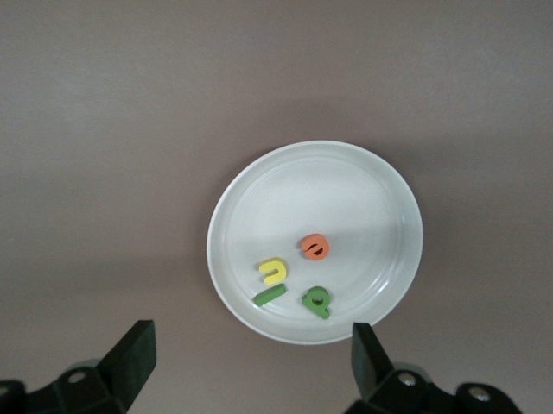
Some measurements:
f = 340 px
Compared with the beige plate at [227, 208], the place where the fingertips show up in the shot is lower.
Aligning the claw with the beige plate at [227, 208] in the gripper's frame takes 33 mm to the left and 44 mm up.
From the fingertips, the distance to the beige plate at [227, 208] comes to 150 mm.
